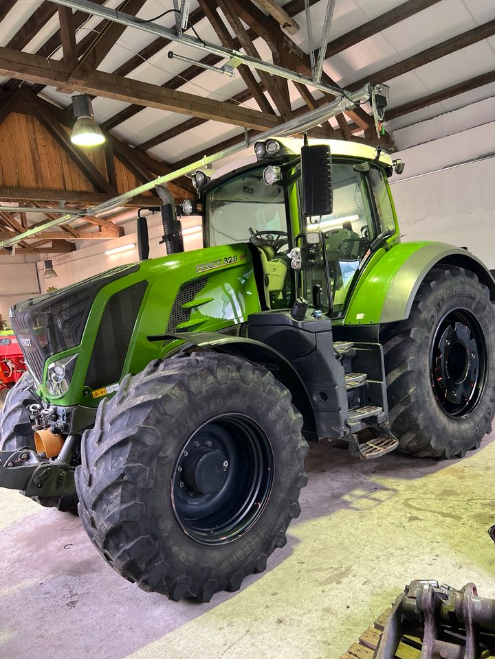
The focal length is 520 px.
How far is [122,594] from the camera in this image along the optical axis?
2.51m

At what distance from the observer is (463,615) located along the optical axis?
64.2 inches

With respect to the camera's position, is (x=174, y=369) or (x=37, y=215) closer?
(x=174, y=369)

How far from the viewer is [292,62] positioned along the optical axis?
7645mm

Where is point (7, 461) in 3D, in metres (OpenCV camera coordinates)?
(-1.13, 0.62, 2.44)

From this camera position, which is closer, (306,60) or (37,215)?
(306,60)

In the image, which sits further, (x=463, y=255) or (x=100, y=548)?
(x=463, y=255)

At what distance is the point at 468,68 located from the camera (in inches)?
313

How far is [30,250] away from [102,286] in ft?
65.5

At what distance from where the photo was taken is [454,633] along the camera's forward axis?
1.67 metres

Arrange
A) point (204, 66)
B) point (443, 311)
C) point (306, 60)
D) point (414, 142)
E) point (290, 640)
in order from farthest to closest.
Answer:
point (414, 142) → point (306, 60) → point (204, 66) → point (443, 311) → point (290, 640)

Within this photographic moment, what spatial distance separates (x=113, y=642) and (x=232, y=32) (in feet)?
26.8

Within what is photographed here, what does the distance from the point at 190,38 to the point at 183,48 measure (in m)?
4.41

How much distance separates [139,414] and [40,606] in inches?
45.6

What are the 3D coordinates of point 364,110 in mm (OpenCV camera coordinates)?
(2143, -4027, 9555)

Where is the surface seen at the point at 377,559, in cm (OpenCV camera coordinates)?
(65, 115, 258)

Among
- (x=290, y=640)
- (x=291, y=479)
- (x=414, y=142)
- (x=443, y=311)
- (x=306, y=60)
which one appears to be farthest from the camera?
(x=414, y=142)

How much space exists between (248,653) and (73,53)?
6.39 metres

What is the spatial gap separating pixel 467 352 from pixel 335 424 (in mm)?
1653

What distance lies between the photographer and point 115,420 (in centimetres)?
221

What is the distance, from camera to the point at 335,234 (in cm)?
370

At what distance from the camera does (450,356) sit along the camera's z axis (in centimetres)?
404

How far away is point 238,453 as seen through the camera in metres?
2.75
